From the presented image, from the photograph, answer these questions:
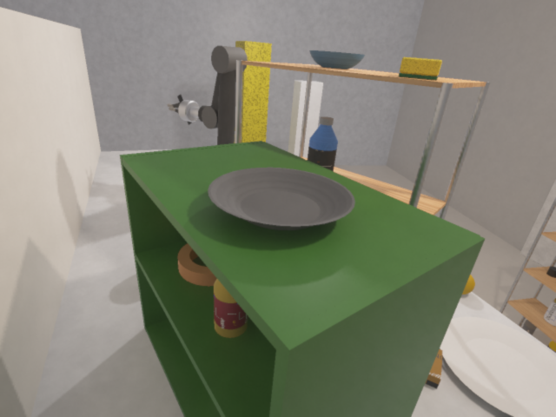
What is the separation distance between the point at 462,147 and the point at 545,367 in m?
0.481

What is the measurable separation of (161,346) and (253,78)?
6.217 ft

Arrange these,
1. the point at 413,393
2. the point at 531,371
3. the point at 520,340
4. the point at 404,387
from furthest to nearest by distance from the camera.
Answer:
the point at 520,340
the point at 531,371
the point at 413,393
the point at 404,387

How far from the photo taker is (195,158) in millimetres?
527

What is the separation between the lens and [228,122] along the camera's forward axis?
1.104m

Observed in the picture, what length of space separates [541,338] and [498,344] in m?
1.703

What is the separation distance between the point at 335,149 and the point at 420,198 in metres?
0.233

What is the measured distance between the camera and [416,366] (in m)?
0.390

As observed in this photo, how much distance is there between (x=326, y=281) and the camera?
0.859ft

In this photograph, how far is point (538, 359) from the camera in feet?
2.200

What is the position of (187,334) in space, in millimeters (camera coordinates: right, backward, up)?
(-122, -430, -169)

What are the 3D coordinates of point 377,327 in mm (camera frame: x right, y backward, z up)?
(83, -267, -99)

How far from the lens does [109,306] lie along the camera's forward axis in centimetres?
72.5

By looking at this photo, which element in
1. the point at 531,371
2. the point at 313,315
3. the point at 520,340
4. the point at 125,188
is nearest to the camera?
the point at 313,315

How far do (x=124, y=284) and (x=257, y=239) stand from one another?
2.041 feet

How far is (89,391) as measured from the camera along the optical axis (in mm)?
547

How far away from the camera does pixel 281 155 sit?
0.579 metres

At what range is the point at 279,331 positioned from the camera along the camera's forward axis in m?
0.211

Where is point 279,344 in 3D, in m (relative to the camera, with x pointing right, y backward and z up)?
(0.001, -0.207, -0.088)

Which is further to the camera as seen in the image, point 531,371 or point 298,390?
point 531,371

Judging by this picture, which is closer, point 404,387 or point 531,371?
point 404,387

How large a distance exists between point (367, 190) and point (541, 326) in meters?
1.866
